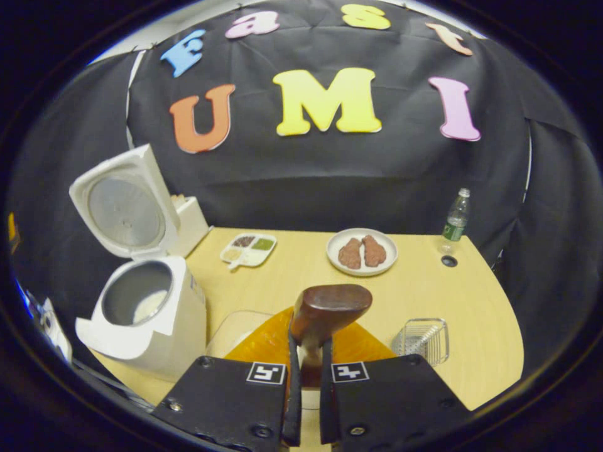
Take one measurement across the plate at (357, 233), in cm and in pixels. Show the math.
Real size: about 20.4 cm
Opposite edges: (326, 252), (397, 252)
Size in pixels = 397 - 326 = 71 px
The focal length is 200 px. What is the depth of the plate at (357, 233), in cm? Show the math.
Depth = focal length * real size / size in pixels = 200 * 20.4 / 71 = 57.5 cm
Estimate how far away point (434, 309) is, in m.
0.345
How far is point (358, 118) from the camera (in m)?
0.575
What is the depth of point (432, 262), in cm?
48.1
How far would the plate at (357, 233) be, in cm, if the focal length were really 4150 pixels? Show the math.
Depth = focal length * real size / size in pixels = 4150 * 20.4 / 71 = 1192.4 cm
